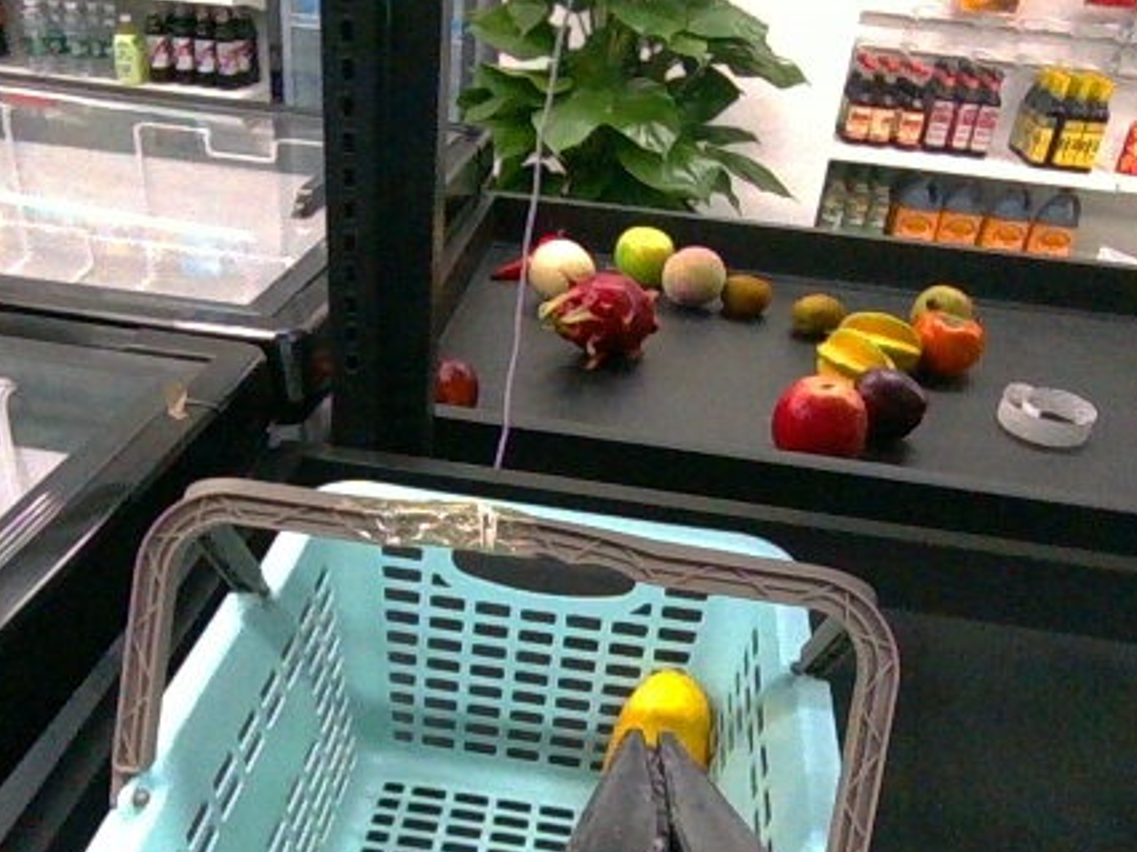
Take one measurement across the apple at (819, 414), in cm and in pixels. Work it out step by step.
Physical size ≈ 9.6 cm
Edges: (776, 409), (868, 421)
Apparent size = sqrt((868 - 776)^2 + (421 - 409)^2) = 93 px
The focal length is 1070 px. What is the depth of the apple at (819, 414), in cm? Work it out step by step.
Distance = focal length * physical size / apparent size = 1070 * 9.6 / 93 = 110.5 cm
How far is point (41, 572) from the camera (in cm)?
60.7
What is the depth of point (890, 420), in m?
1.160
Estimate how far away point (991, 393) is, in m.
1.333
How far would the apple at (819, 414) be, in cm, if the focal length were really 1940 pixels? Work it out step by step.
Distance = focal length * physical size / apparent size = 1940 * 9.6 / 93 = 200.3 cm
